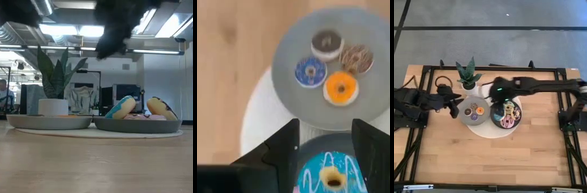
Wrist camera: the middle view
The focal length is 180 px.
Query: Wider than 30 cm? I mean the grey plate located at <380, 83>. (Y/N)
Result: N
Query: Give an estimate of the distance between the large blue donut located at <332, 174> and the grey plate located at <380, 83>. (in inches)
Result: It's about 5.6 in.
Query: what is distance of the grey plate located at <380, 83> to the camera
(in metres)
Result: It's about 0.260 m away.
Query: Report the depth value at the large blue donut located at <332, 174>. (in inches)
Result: Somewhere near 8.0 in.
